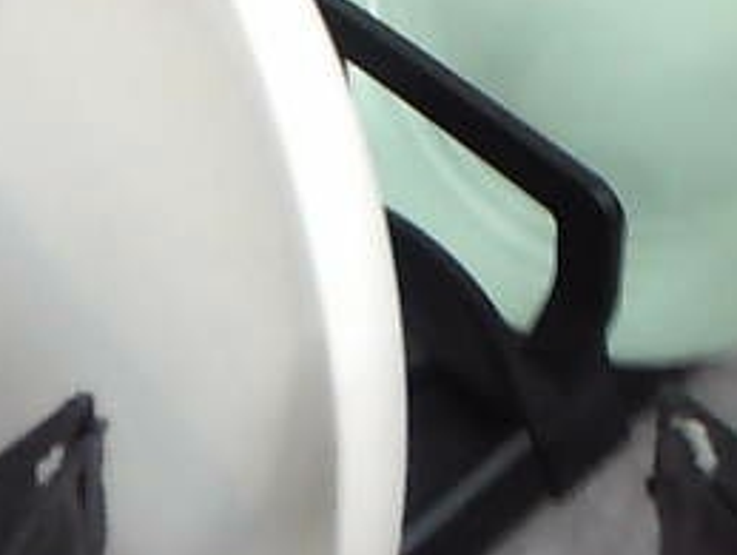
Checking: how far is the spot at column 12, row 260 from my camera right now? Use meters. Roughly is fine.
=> 0.28 meters
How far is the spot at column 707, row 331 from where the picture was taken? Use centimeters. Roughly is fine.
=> 28 centimeters
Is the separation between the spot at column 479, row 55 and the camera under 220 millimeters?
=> nope
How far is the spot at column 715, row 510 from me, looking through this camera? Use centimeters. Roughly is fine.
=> 11 centimeters
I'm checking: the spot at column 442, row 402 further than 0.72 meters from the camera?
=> nope
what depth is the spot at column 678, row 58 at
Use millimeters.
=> 299 millimeters
